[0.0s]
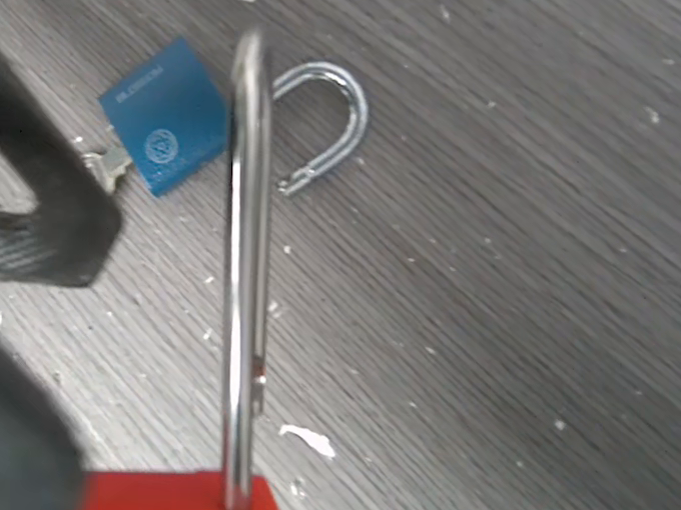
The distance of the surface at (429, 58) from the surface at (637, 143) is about 5.9 cm.
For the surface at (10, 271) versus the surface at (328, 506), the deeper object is the surface at (328, 506).
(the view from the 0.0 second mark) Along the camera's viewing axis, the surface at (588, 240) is 21.7 cm out.
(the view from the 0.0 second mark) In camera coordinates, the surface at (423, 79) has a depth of 22.2 cm.
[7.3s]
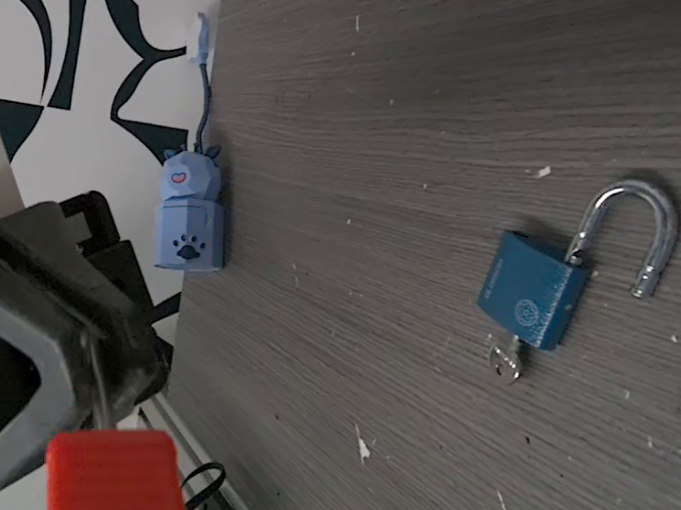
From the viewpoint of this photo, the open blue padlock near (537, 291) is 31.1 cm away.
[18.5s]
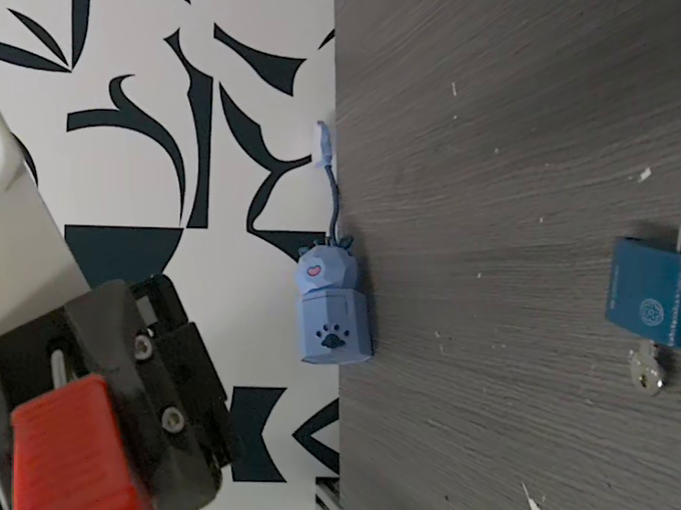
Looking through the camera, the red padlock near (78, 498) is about 9.5 cm away.
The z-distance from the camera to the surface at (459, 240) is 49.0 cm.
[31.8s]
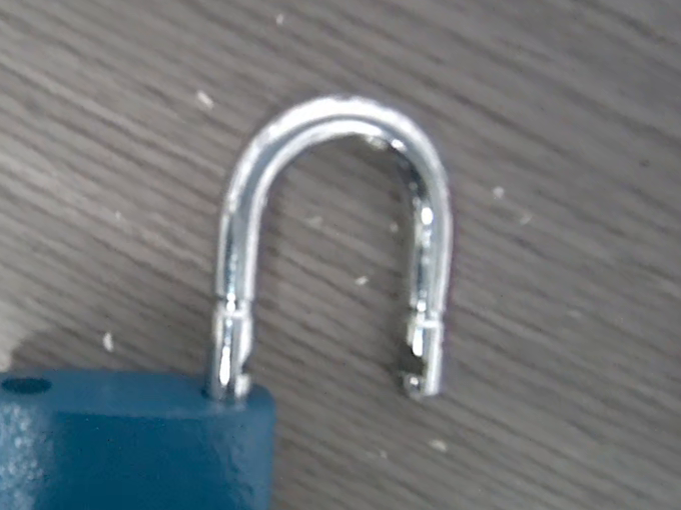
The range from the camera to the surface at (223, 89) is 8.9 cm.
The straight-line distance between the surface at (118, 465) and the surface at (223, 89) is 4.7 cm.
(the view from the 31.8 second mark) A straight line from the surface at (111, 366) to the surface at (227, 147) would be 3.3 cm long.
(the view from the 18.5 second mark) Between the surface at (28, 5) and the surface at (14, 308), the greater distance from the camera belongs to the surface at (28, 5).
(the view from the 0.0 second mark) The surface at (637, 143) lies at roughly 22.0 cm from the camera.
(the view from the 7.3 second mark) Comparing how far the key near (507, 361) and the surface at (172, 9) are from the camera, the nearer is the key near (507, 361).
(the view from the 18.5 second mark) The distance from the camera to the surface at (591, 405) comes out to 37.5 cm.
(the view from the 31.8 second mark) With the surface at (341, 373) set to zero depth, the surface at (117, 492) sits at -2.0 cm.
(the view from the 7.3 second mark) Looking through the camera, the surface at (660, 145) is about 29.0 cm away.
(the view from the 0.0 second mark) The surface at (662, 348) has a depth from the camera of 21.3 cm.
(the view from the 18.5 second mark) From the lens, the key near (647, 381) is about 33.3 cm away.
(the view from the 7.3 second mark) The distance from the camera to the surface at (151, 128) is 70.6 cm.
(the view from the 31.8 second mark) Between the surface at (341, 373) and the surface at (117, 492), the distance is 3.5 cm.
